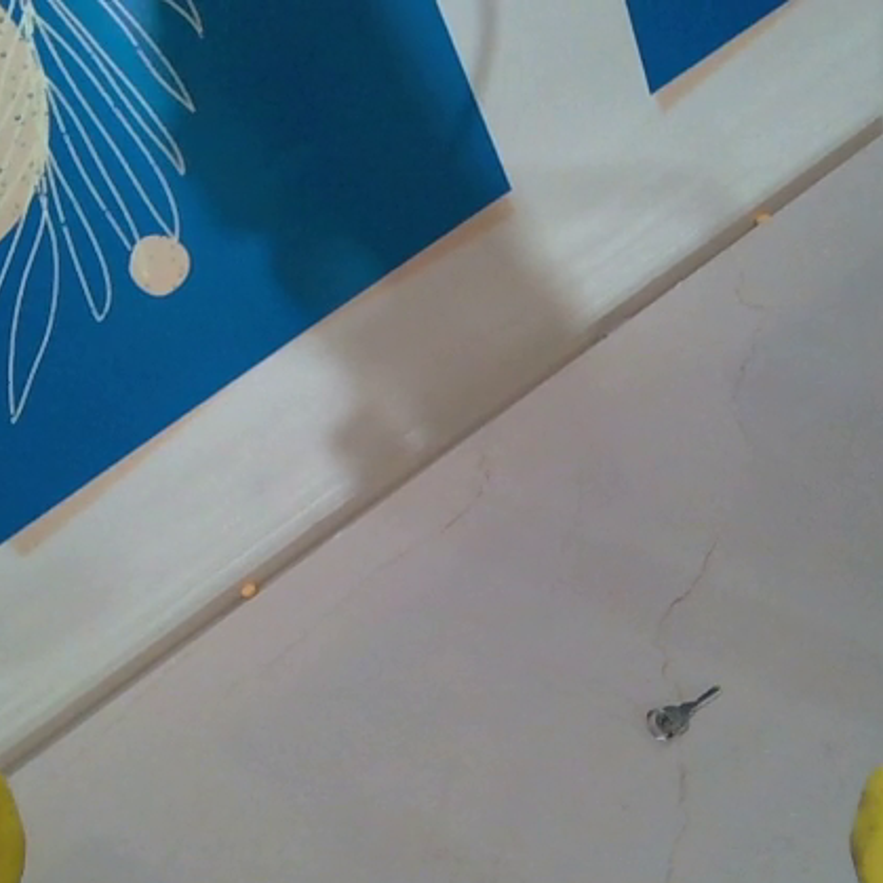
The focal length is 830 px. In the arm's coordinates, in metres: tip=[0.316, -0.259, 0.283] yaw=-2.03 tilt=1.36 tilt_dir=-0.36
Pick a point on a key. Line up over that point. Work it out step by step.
Key: at (669, 721)
Going straight down, the gripper lands: below the image
Offset right in the image ≈ 0.006 m
Offset up in the image ≈ 0.186 m
Image right, in the arm's axes = (cos(yaw), sin(yaw)) = (cos(-2.03), sin(-2.03)) = (-0.443, -0.896)
Image up, in the arm's axes = (-sin(yaw), cos(yaw)) = (0.896, -0.443)
Move = offset right × image right + offset up × image up = 0.006 × (-0.443, -0.896) + 0.186 × (0.896, -0.443) = (0.164, -0.088) m
Goal = tip + move = (0.316, -0.259) + (0.164, -0.088) = (0.480, -0.347) m
Distance to move = √(0.164² + (-0.088)²) = 0.186 m
Lined up already (within 0.02 m)? 0.186 ≥ 0.02, so no
